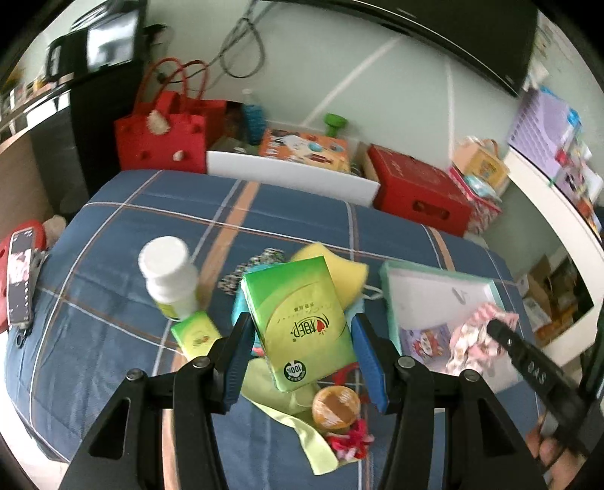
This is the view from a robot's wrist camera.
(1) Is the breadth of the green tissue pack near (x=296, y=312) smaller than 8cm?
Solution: Yes.
